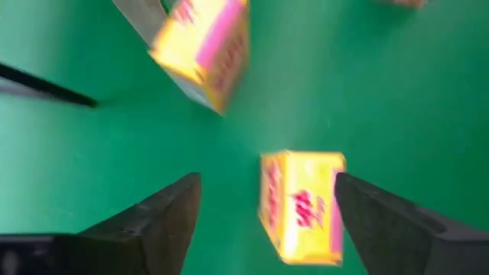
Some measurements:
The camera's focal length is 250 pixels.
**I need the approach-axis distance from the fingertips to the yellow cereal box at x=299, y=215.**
The approach depth from the fingertips to the yellow cereal box at x=299, y=215 is about 35 millimetres.

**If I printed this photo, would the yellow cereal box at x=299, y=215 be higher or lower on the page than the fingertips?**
In the photo, the yellow cereal box at x=299, y=215 appears lower than the fingertips.

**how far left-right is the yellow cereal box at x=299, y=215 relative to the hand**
Measured sideways from the fingers, the position of the yellow cereal box at x=299, y=215 is 24 millimetres right.

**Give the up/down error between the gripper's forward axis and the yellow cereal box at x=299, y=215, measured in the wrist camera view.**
In the wrist view, the vertical jog that puts the tool tip in line with the yellow cereal box at x=299, y=215 is 43 millimetres down.

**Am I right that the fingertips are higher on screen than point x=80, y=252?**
Yes.

